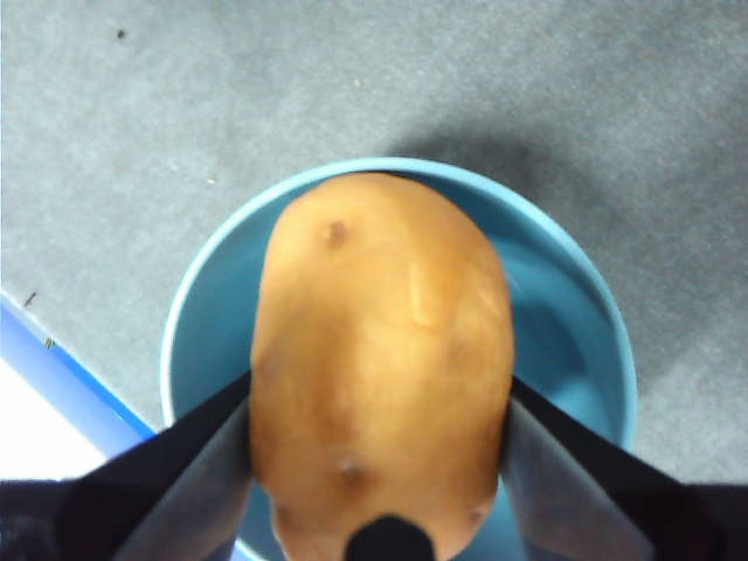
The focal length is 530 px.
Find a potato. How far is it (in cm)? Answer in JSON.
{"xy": [382, 345], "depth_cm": 8.9}
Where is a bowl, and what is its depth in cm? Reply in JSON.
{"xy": [575, 359], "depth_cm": 15.7}
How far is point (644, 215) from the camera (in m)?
0.17
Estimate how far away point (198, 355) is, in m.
0.15
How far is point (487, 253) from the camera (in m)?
0.11
